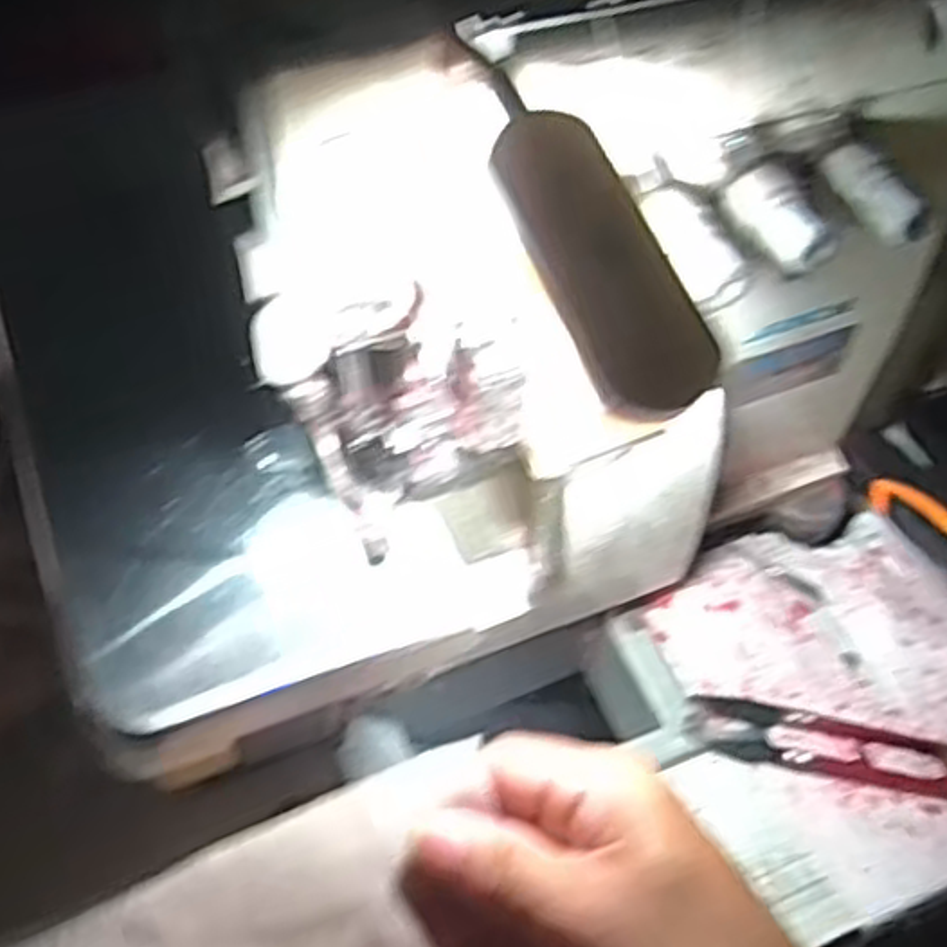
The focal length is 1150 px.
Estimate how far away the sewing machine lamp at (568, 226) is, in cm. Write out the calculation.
Endpoints: (454, 30), (654, 421)
Real size ≈ 10.2 cm
Size in the image = sqrt((654 - 454)^2 + (421 - 30)^2) = 439 px
Distance from the camera = focal length * real size / size in the image = 1150 * 10.2 / 439 = 26.7 cm
